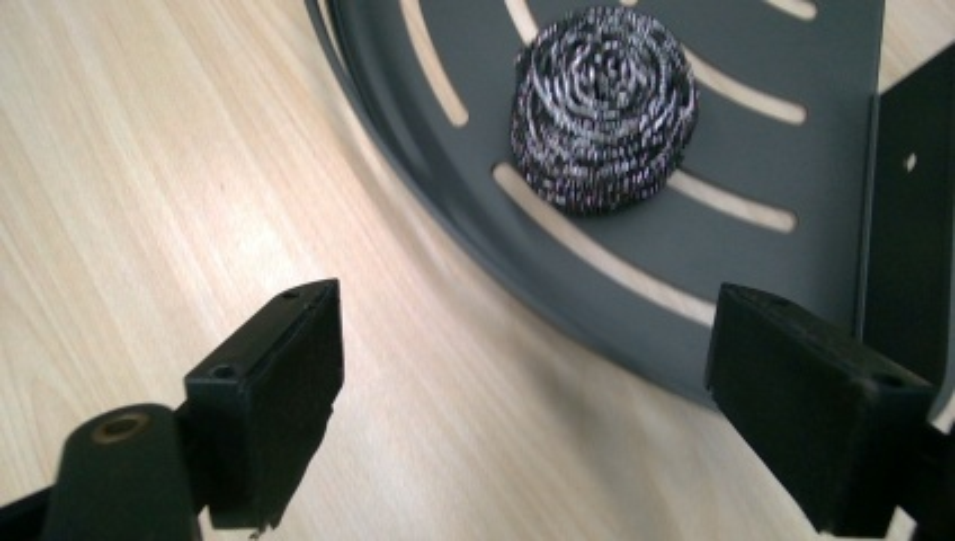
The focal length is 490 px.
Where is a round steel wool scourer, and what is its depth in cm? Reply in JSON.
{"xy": [604, 109], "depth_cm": 14.8}
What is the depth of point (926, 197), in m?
0.15
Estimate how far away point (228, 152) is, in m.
0.20
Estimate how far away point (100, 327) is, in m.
0.19
